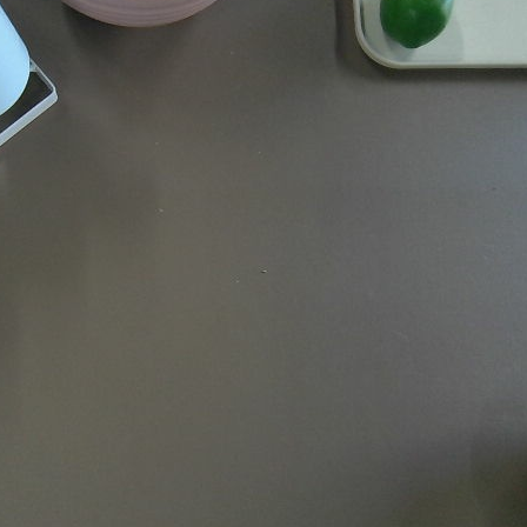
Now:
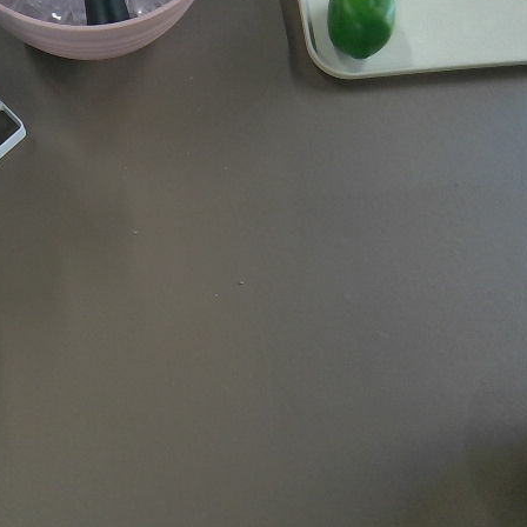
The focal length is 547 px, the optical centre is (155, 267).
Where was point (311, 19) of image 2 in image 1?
[363, 1]
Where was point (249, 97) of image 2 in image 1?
[291, 78]
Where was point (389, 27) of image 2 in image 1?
[446, 17]
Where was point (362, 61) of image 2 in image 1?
[412, 51]
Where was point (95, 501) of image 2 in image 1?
[101, 475]
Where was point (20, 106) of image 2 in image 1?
[53, 69]
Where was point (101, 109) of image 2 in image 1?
[136, 80]
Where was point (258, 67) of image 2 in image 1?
[302, 48]
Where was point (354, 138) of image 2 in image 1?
[394, 131]
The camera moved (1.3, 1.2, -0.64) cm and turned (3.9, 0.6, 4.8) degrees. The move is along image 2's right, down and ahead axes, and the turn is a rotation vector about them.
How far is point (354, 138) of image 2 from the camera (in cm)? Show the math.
Same point in image 1: (394, 131)
Lens distortion: small
Corrected for the turn = (394, 131) rotated by (-3.9, -0.6, -4.8) degrees = (373, 152)
Shift in x = 373 - 354 = 19 px
Pixels from centre = 373 - 155 = 218 px
Depth = (focal length * move right - pixels from centre * move ahead) / shift = (547 * 1.3 - 218 * (-0.64)) / 19 = (711.1 - (-139.52)) / 19 = 850.62 / 19 = 44.8 cm
